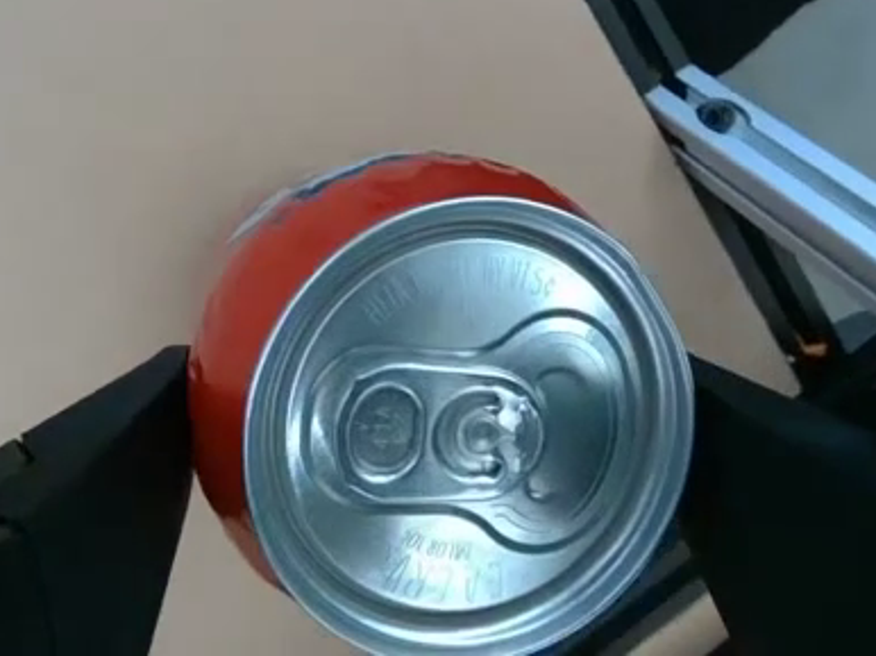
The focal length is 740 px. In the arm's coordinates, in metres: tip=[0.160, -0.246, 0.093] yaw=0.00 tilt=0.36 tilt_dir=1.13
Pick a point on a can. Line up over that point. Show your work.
Can: pixel (443, 375)
Where the gripper would land: (424, 382)
Gap right in the image: about -0.003 m
Gap up in the image: about 0.006 m
Image right, in the arm's axes = (cos(yaw), sin(yaw)) = (cos(0.00), sin(0.00)) = (1.000, 0.000)
Image up, in the arm's axes = (-sin(yaw), cos(yaw)) = (0.000, 1.000)
Move = gap right * image right + gap up * image up = -0.003 * (1.000, 0.000) + 0.006 * (0.000, 1.000) = (-0.003, 0.006) m
New position = tip + move = (0.160, -0.246) + (-0.003, 0.006) = (0.157, -0.240) m
Length of the move = sqrt((-0.003)^2 + 0.006^2) = 0.007 m
Lined up before the move (within 0.02 m)? 0.007 < 0.02, so yes
